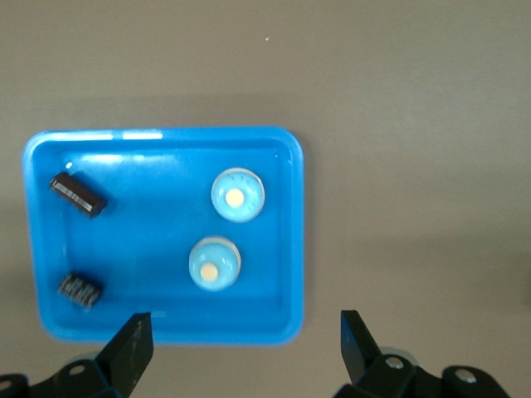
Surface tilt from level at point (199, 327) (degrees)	69
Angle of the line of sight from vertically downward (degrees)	8
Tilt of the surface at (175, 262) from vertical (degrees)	89
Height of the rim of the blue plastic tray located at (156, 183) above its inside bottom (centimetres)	3.1
